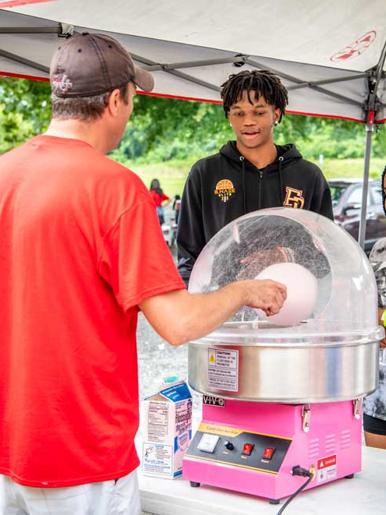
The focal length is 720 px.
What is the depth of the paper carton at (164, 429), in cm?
204.1
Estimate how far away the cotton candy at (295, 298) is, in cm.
181.1
